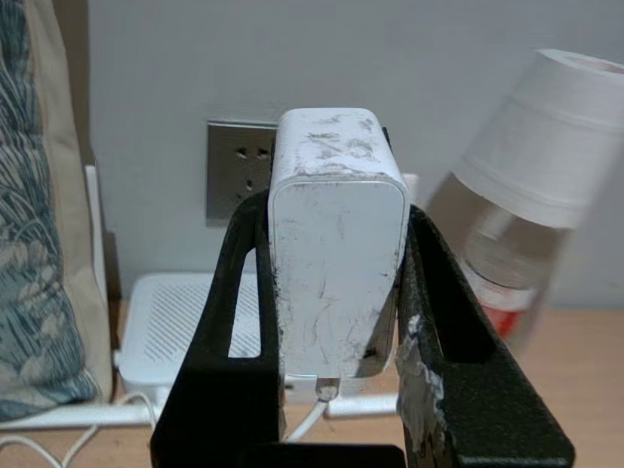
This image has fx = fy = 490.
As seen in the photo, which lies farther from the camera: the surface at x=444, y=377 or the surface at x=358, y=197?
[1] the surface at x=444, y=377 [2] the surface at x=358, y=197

2

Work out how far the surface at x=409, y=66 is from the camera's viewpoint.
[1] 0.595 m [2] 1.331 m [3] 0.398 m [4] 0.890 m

3

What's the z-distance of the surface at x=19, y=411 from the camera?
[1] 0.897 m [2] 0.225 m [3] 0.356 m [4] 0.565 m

3

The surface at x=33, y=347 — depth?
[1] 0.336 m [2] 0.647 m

1

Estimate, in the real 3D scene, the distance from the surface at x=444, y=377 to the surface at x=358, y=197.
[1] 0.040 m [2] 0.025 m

1

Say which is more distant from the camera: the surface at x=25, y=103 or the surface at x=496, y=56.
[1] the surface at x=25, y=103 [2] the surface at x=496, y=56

2

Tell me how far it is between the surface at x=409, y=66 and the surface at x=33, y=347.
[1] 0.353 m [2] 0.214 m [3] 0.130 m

1

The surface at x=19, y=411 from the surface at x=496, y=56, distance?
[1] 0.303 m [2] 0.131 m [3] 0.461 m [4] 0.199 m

3

